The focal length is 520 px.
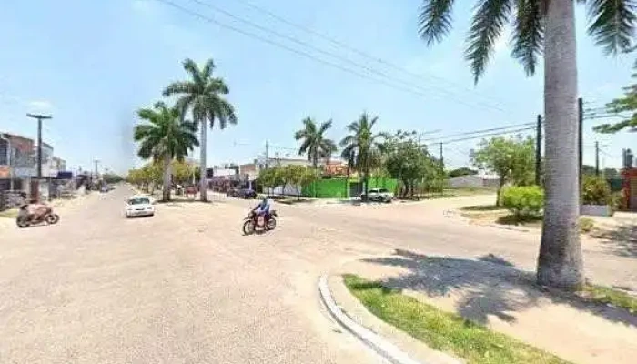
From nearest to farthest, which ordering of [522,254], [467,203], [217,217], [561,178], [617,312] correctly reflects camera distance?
[617,312], [561,178], [522,254], [217,217], [467,203]

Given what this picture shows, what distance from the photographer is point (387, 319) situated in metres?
7.23

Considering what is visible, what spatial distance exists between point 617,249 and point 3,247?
69.4ft

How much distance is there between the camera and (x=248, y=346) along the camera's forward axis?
624 centimetres

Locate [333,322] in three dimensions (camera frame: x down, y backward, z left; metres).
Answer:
(2.00, -7.40, -0.21)

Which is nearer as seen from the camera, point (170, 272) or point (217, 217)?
point (170, 272)

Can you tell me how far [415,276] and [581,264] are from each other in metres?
3.39

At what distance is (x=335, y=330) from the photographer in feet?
22.9

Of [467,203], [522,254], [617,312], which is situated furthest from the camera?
[467,203]

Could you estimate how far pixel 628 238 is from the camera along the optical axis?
21.2 m

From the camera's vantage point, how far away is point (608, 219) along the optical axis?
2755 centimetres

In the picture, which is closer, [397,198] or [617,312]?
[617,312]

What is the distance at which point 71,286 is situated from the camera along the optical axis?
9.98m

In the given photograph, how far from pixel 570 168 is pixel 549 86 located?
1.76 meters

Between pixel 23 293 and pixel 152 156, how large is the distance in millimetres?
46549

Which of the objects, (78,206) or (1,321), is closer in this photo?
(1,321)

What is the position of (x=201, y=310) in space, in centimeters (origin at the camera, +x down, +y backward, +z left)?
(197, -793, 178)

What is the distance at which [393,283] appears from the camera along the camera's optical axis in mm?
9867

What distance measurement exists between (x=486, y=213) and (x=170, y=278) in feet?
89.4

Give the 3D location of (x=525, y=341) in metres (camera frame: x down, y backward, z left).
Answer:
(2.17, -7.04, -2.81)

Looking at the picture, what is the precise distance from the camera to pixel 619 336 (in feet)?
25.1

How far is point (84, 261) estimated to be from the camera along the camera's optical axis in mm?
13352

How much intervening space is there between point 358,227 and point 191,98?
100 feet
